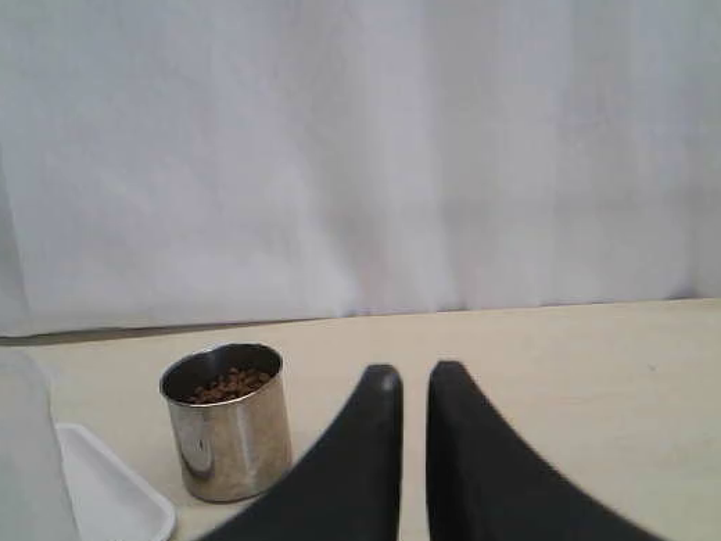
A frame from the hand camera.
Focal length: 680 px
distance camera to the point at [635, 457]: 0.489 m
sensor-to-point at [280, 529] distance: 0.066 m
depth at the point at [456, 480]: 0.082 m
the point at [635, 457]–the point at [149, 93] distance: 0.538 m
